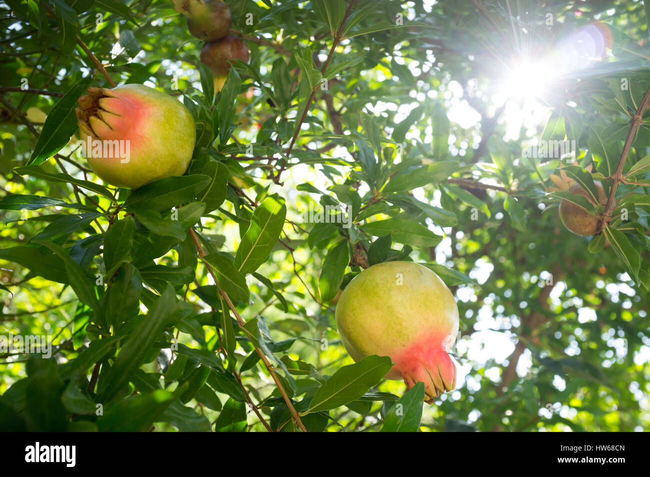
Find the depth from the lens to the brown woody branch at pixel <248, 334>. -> Roughly 40.3 centimetres.
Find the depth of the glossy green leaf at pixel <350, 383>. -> Roughly 40.4 centimetres.
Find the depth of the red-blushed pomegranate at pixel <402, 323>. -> Roughly 42.4 centimetres.
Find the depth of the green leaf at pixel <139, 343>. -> Roughly 34.1 centimetres.
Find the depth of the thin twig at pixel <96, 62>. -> Roughly 43.5 centimetres.
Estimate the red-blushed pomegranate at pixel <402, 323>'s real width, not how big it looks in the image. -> Roughly 7.9 centimetres.
